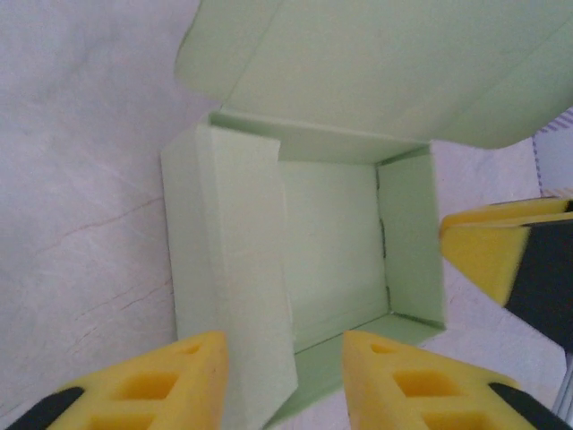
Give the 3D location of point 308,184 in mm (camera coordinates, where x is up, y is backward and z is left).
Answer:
(18, -192, -15)

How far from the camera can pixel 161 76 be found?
0.14m

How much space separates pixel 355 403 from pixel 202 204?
70 millimetres

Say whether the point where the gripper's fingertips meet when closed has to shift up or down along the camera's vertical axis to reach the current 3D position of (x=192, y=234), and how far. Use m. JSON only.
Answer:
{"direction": "up", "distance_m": 0.029}

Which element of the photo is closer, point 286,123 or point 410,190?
point 286,123

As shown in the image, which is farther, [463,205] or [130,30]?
[463,205]

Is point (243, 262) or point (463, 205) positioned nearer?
point (243, 262)

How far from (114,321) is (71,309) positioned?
0.049 feet

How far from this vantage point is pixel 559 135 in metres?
0.51

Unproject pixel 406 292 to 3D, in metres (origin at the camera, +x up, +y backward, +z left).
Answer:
(-0.048, -0.221, -0.079)

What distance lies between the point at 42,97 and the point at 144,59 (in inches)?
1.61

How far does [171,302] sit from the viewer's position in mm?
139

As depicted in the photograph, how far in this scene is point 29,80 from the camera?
0.372 ft

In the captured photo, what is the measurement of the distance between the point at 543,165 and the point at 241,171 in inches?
23.30

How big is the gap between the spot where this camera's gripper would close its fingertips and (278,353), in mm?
31

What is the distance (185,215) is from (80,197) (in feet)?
0.12

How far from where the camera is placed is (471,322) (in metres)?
0.32

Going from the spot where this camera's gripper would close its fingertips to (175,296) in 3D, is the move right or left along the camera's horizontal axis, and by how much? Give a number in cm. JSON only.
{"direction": "left", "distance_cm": 4.2}

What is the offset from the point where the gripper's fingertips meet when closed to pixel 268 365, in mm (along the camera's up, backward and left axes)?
(-15, -25, 5)

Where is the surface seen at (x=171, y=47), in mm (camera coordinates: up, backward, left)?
(71, -146, 46)

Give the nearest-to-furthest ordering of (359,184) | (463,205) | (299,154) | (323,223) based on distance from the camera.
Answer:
(299,154) → (323,223) → (359,184) → (463,205)

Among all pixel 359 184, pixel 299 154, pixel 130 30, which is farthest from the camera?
pixel 359 184

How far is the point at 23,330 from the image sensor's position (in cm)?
10.8

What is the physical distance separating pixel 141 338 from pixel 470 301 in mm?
293

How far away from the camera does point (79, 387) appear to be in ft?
0.21

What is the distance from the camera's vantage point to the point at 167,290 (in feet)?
0.45

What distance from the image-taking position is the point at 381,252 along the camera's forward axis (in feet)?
0.76
